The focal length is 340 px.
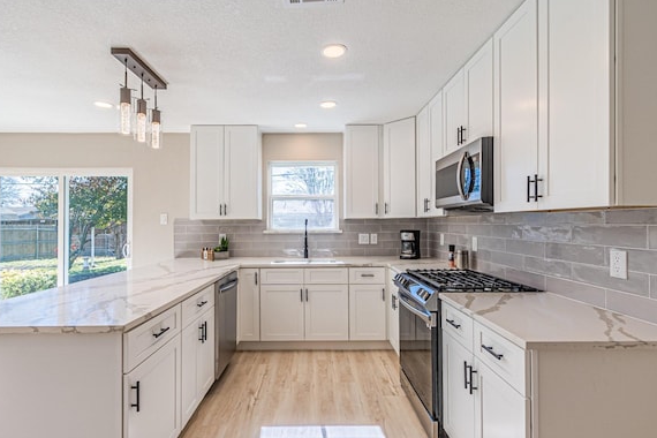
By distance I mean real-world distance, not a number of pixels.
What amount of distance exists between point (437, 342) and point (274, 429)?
113 cm

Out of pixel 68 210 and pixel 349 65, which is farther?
pixel 68 210

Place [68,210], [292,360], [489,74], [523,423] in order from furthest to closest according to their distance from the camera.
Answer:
1. [68,210]
2. [292,360]
3. [489,74]
4. [523,423]

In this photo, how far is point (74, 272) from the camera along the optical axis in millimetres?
3868

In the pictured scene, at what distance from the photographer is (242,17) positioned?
1.73 m

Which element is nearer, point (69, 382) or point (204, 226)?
point (69, 382)

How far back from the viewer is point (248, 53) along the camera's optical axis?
209 cm

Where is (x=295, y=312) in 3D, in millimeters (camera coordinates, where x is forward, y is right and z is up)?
(3314, -325, -920)

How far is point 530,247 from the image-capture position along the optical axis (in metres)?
2.07

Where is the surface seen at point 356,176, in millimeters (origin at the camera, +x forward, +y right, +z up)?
(3653, 296, 447)

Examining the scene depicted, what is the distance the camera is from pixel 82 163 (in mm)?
3856

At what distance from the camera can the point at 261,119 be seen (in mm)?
3436

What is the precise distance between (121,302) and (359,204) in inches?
97.8

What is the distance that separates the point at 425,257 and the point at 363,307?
3.23 ft

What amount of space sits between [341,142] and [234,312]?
2.24 metres

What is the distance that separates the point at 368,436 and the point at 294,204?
2560mm

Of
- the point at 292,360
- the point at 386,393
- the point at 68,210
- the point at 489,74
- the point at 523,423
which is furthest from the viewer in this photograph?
the point at 68,210

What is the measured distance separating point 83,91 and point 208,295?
1.90m

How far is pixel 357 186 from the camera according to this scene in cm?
365

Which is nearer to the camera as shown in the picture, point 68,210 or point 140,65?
point 140,65

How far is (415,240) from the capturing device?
143 inches

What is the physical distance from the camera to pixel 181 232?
3.90 metres

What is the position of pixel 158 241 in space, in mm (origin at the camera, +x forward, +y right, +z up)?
(3899, -1983, -263)
